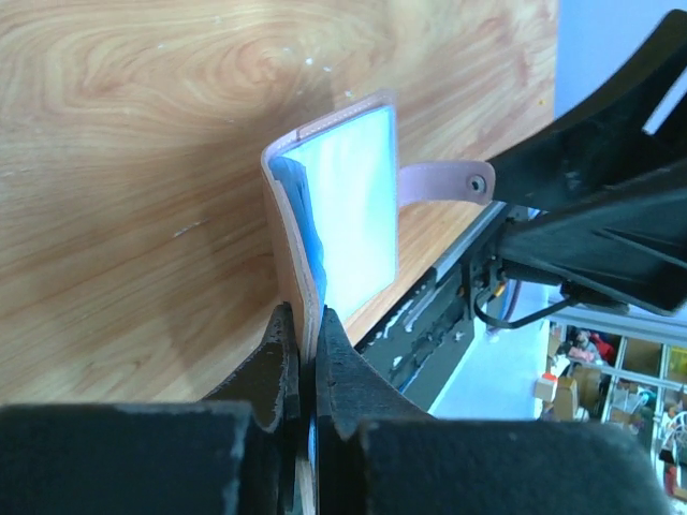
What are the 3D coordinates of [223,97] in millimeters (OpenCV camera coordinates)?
(-47, -62, 177)

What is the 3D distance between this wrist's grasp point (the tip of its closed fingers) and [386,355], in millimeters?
193

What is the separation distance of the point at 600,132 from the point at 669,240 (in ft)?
0.21

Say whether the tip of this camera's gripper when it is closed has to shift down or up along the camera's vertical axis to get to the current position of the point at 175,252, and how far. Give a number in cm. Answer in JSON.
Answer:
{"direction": "up", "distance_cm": 2.1}

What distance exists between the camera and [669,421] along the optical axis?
4.46m

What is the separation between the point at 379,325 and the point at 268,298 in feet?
0.40

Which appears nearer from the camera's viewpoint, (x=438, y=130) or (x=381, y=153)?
(x=381, y=153)

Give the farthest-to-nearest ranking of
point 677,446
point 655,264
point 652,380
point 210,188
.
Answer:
point 652,380, point 677,446, point 655,264, point 210,188

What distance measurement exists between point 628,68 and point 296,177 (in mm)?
171

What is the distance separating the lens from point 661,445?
4.30 meters

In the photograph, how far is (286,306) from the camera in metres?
0.14

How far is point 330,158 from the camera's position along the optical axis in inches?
6.98

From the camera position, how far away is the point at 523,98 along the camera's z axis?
525 millimetres

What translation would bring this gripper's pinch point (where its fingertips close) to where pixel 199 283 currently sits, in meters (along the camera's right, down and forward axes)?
(-0.046, -0.009, 0.031)

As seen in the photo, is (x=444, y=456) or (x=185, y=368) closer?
(x=444, y=456)

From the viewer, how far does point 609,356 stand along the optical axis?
209.08 inches

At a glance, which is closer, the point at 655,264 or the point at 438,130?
the point at 655,264

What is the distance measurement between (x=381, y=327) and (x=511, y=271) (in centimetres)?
22.6

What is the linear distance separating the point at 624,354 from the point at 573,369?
28.62 inches

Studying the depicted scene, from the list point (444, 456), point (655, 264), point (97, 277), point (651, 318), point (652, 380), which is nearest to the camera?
point (444, 456)

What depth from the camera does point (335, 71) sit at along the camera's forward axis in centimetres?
23.4

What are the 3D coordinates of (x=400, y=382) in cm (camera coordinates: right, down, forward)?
(4.3, 9.6, 35.8)

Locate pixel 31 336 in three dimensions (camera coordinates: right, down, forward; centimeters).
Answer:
(-9.2, 2.3, 13.0)

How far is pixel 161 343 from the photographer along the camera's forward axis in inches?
6.66

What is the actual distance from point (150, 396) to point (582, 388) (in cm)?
548.8

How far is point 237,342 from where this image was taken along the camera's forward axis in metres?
0.20

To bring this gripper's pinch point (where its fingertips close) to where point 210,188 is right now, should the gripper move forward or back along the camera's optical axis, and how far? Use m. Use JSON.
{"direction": "forward", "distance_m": 0.029}
